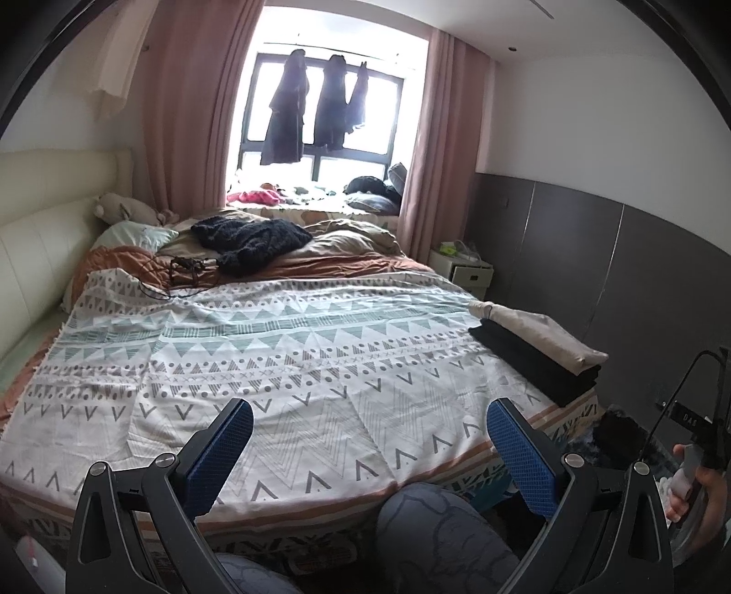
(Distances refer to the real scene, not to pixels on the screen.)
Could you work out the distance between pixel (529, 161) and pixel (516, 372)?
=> Around 176.1 cm.
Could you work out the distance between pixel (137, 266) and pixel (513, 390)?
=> Around 128.9 cm.
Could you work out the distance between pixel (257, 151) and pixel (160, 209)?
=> Around 124.7 cm.
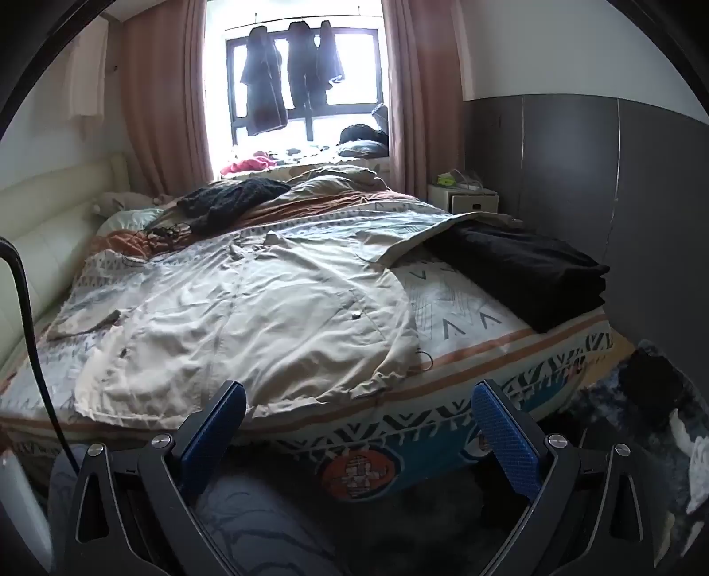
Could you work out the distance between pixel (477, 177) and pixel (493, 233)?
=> Around 156.5 cm.
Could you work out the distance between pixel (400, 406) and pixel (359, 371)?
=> Around 8.0 cm.
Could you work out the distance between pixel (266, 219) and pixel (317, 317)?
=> Around 80.0 cm.
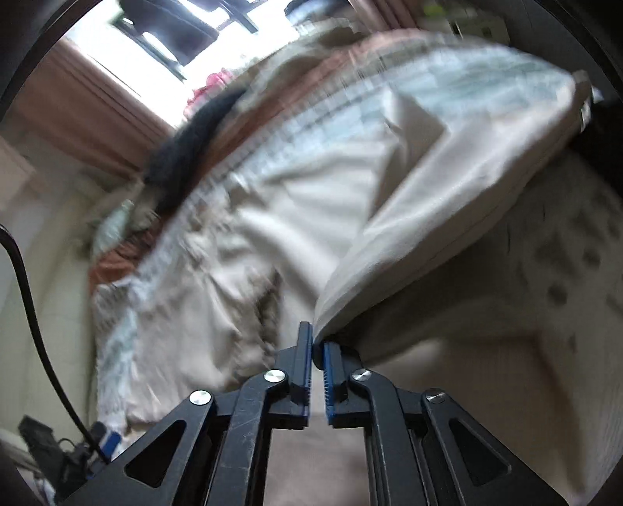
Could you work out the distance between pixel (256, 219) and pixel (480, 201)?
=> Around 27.9 cm.
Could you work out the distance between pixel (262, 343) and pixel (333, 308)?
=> Around 10.9 cm.
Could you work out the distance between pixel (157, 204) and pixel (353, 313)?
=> Around 79.3 cm.
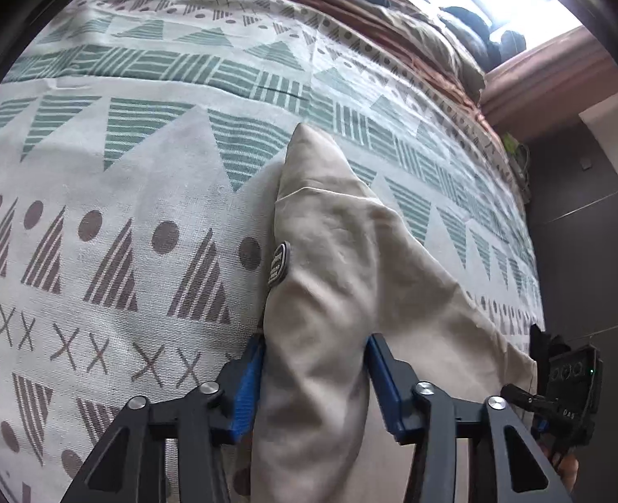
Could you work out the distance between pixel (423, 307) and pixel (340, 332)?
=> Around 7.0 cm.
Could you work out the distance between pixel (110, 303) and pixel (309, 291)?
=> Around 9.0 cm.
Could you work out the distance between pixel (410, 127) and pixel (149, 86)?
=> Around 31.2 cm.
